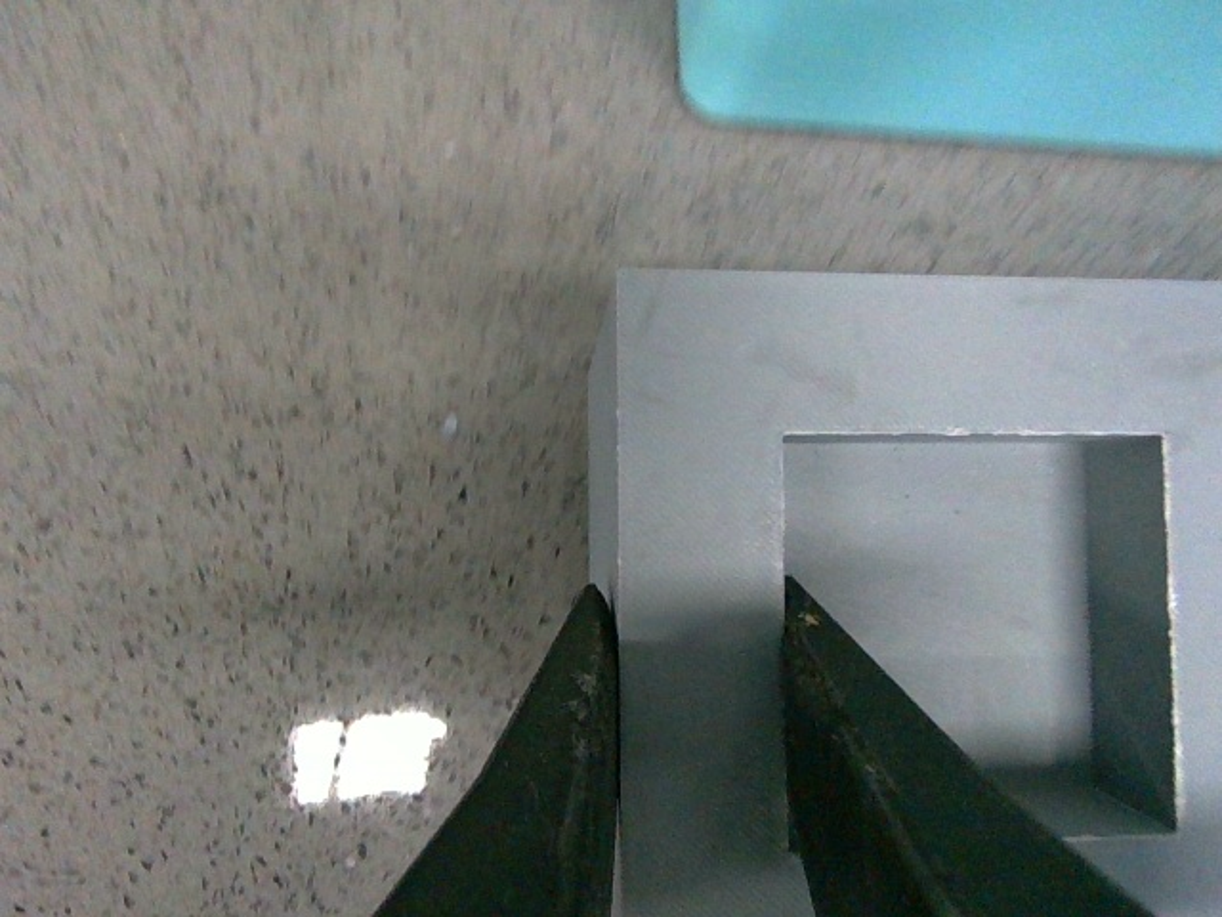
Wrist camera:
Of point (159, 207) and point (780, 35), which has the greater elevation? Point (780, 35)
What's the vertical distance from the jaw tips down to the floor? 9.2 cm
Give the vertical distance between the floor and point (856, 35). 4.7 cm
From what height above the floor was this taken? 19.2 cm
